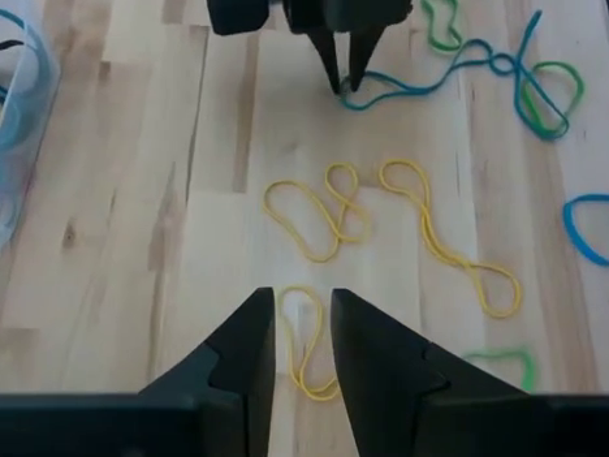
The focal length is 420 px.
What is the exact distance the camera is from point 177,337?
0.28m

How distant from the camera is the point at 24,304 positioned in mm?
276

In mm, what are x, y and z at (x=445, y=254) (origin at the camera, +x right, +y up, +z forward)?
(104, -19, 323)

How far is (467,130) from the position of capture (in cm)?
35.7

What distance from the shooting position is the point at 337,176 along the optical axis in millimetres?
332

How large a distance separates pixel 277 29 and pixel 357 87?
0.09 metres

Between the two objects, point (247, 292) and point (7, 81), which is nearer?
point (247, 292)

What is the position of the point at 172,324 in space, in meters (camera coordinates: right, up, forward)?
(-0.092, -0.067, 0.285)

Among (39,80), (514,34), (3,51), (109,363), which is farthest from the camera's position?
(514,34)

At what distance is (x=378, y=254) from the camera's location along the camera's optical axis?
1.040 feet

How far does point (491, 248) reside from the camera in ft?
1.08

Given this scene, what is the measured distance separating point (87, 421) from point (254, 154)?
0.31 metres

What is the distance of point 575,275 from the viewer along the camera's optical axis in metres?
0.33

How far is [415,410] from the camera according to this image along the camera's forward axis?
0.06 meters

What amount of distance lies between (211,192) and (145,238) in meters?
0.06

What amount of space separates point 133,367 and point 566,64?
0.43 meters

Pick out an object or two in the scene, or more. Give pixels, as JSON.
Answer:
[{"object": "small yellow band", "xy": [301, 346]}, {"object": "long teal band", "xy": [428, 87]}]

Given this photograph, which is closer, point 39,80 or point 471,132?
point 39,80
